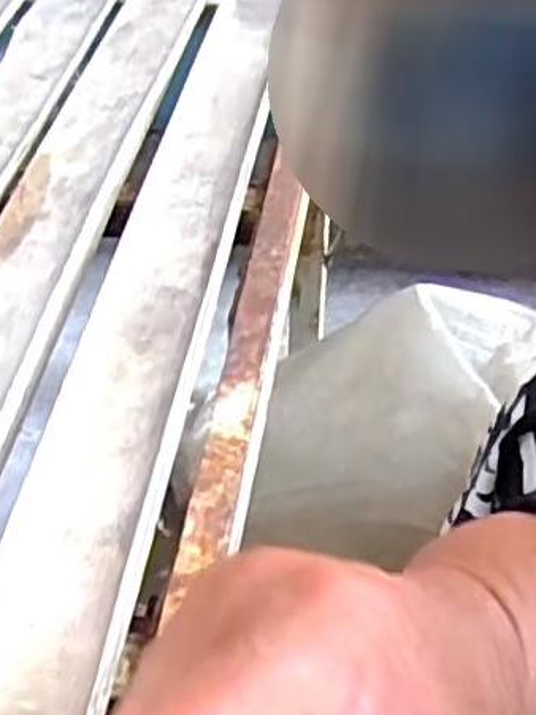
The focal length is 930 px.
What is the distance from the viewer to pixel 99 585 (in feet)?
1.227

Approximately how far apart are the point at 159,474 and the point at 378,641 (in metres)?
0.216

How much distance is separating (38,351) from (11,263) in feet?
0.213

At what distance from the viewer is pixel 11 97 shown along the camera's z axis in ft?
2.049

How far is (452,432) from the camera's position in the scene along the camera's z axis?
56.5 centimetres

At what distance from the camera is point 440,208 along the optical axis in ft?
3.693

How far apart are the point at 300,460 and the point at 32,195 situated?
0.250m

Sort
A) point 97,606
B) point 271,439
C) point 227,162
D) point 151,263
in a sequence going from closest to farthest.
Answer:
point 97,606
point 151,263
point 227,162
point 271,439

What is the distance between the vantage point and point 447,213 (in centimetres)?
112.3

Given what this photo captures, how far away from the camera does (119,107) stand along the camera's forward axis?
1.950 feet

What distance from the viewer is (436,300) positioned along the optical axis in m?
0.635

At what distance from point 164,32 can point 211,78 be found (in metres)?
0.063

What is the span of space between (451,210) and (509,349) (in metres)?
0.574

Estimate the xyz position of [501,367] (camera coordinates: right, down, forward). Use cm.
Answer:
(14.5, 0.6, 57.6)

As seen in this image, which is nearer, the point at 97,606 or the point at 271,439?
the point at 97,606

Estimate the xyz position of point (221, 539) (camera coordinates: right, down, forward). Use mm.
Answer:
(-19, 76, 391)

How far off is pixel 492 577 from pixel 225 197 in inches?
13.08

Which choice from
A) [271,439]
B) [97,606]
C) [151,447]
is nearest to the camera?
[97,606]

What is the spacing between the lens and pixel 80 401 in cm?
43.6

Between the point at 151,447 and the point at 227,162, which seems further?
the point at 227,162

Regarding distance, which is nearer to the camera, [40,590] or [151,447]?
[40,590]

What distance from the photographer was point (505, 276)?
3.914 ft

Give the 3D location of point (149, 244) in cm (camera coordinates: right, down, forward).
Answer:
(-6.6, -6.3, 52.1)
